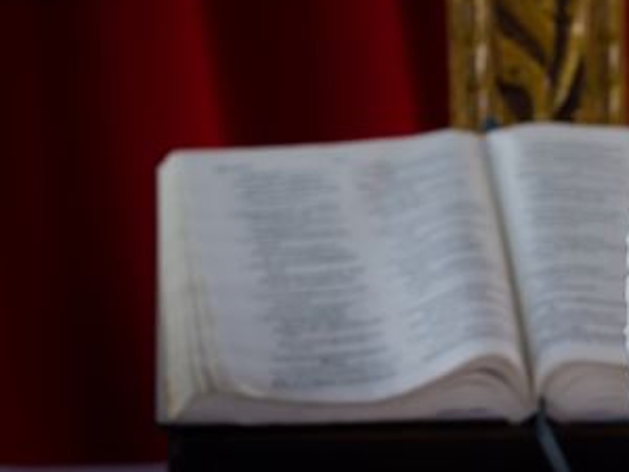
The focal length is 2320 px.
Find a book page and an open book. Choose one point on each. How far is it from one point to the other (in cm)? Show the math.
Book page: at (346, 267), depth ≈ 104.7 cm
Open book: at (428, 282), depth ≈ 103.2 cm
Offset in the image plane ≈ 3.8 cm
Depth offset = 104.7 − 103.2 = 1.5 cm
Total distance = √(offset in the image plane² + depth offset²) = √(3.8² + 1.5²) = 4.1 cm
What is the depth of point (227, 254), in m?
1.041
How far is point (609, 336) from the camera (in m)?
0.982
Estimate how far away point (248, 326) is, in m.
1.005
